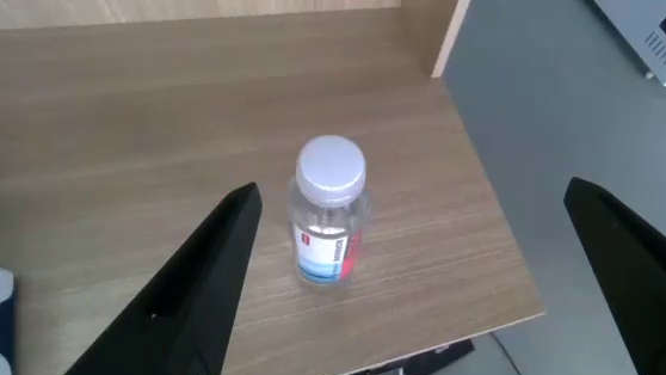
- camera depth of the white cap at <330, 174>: 219 millimeters
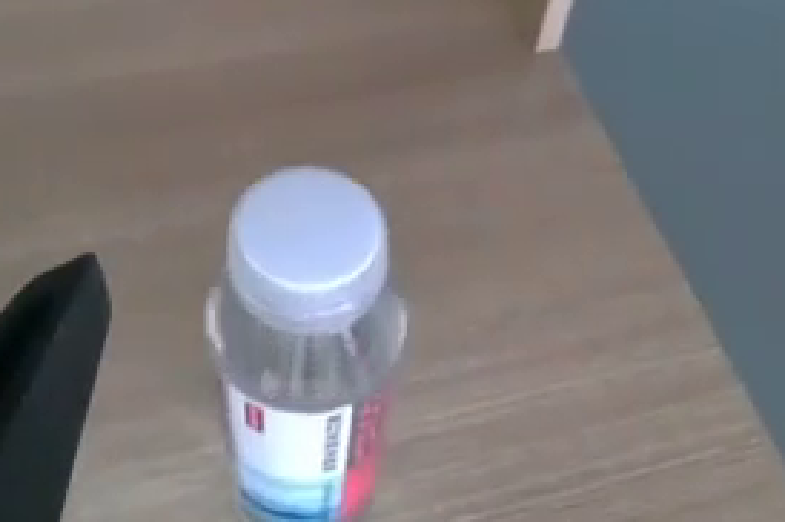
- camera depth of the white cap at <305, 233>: 229 millimeters
